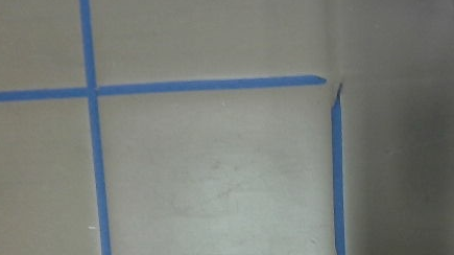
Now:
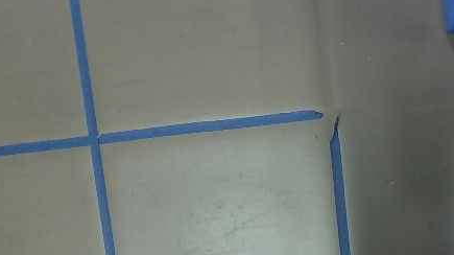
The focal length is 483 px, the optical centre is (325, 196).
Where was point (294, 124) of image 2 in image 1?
[296, 88]
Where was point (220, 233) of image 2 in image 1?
[215, 194]
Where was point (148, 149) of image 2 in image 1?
[146, 104]
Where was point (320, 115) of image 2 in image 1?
[324, 81]
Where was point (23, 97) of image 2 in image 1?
[21, 42]
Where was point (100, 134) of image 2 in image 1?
[98, 86]
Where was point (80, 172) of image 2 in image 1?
[76, 123]
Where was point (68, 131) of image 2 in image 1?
[65, 79]
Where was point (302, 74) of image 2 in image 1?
[307, 37]
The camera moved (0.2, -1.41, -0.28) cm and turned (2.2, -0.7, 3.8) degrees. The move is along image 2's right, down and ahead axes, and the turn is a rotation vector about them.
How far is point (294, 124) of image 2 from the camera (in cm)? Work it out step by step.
In image 1: (296, 88)
Lens distortion: small
With the camera's turn undone = (296, 88) rotated by (-2.2, 0.7, -3.8) degrees = (296, 109)
Parallax in y = 109 - 124 = -15 px
Pixels from centre = 109 - 196 = -87 px
Depth = (focal length * move down - pixels from centre * move ahead) / parallax = (483 * (-1.41) - (-87) * (-0.28)) / (-15) = (-681.03 - 24.36) / (-15) = -705.39 / (-15) = 47.0 cm
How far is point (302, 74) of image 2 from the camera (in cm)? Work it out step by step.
In image 1: (307, 37)
Lens distortion: small
With the camera's turn undone = (307, 37) rotated by (-2.2, 0.7, -3.8) degrees = (303, 59)
Parallax in y = 59 - 74 = -15 px
Pixels from centre = 59 - 196 = -137 px
Depth = (focal length * move down - pixels from centre * move ahead) / parallax = (483 * (-1.41) - (-137) * (-0.28)) / (-15) = (-681.03 - 38.36) / (-15) = -719.39 / (-15) = 48.0 cm
